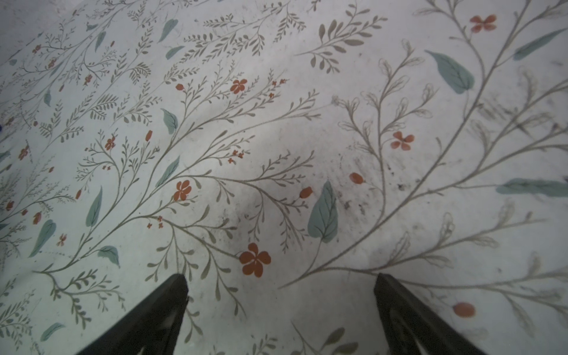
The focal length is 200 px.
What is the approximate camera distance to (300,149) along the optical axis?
0.436 feet

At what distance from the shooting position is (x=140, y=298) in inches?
5.32

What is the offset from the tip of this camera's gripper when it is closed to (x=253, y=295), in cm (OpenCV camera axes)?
(-1.6, 1.6, 2.0)

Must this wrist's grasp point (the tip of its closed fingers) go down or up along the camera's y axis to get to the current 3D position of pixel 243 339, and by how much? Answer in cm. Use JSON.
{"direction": "down", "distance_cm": 3.6}

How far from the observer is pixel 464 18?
0.414 feet

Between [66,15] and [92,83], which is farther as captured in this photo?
[66,15]

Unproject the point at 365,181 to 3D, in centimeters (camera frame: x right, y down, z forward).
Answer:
(4.8, 0.5, 11.5)

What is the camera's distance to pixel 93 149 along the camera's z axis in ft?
0.646

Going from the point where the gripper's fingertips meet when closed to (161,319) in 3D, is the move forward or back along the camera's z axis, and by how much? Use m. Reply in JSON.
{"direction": "back", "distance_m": 0.019}

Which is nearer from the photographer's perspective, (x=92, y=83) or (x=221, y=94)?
(x=221, y=94)

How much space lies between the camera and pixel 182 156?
0.161 metres

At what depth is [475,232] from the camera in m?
0.094

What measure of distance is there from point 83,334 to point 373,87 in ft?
0.839

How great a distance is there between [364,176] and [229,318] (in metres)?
0.110

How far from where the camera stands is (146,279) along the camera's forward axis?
0.451 feet

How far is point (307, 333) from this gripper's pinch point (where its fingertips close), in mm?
31

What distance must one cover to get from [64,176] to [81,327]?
0.446 ft

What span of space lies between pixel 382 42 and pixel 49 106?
1.232 ft

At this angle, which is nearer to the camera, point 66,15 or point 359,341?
point 359,341

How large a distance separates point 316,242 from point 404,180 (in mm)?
58

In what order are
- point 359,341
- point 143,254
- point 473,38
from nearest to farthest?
point 359,341
point 473,38
point 143,254

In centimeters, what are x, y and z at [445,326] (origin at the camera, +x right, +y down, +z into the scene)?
(5.2, 4.6, 6.3)

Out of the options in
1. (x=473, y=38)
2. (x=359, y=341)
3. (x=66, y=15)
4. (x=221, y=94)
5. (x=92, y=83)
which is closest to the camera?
(x=359, y=341)

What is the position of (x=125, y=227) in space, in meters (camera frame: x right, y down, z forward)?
(-0.124, 0.041, 0.156)

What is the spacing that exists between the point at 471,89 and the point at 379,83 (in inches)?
1.89

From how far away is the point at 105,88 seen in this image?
223 millimetres

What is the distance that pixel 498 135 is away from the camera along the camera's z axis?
0.103 metres
